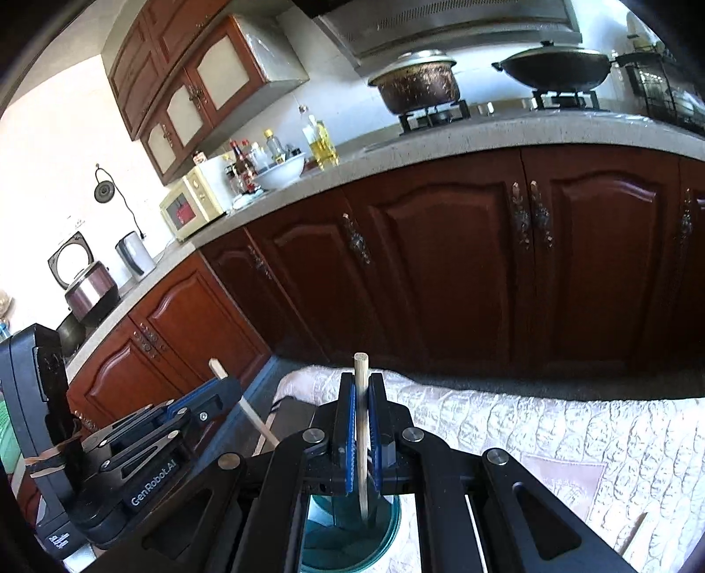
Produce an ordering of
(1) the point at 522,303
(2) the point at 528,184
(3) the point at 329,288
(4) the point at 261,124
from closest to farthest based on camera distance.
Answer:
(2) the point at 528,184 < (1) the point at 522,303 < (3) the point at 329,288 < (4) the point at 261,124

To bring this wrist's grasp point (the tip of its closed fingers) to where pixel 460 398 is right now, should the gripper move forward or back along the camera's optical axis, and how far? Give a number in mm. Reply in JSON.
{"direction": "forward", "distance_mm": 143}

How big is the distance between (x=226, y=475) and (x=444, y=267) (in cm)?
63.2

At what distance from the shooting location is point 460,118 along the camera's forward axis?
1.869ft

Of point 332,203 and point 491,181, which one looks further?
point 332,203

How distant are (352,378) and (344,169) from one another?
21.02 inches

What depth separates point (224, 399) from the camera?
159 mm

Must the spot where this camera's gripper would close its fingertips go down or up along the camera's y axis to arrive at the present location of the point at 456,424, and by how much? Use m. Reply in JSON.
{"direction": "down", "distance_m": 0.082}

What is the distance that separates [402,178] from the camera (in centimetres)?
50.7

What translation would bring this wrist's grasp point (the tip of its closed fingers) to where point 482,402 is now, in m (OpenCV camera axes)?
(0.134, 0.058, 0.127)

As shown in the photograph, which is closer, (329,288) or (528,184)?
(528,184)

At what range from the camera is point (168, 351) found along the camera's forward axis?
918mm

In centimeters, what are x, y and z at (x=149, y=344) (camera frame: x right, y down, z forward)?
(-81.5, 12.2, 84.4)

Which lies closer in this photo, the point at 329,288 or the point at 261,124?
the point at 329,288

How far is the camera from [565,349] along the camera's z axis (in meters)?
0.59

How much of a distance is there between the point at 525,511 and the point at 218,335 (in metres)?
1.26

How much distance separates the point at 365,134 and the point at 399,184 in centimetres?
64.2

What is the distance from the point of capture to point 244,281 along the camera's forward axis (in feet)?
3.36

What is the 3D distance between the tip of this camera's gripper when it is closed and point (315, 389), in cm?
27.2

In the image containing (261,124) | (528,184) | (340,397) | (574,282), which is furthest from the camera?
(261,124)

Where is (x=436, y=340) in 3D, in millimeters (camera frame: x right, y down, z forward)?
(247, 82, 803)

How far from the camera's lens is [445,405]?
0.28 m

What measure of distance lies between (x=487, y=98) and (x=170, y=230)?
1.75m

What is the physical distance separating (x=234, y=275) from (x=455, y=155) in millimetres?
926

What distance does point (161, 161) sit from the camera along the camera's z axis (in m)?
1.11

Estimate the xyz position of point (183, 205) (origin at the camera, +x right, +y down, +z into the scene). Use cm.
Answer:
(-88.5, -55.9, 111.9)

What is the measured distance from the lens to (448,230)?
54.9 cm
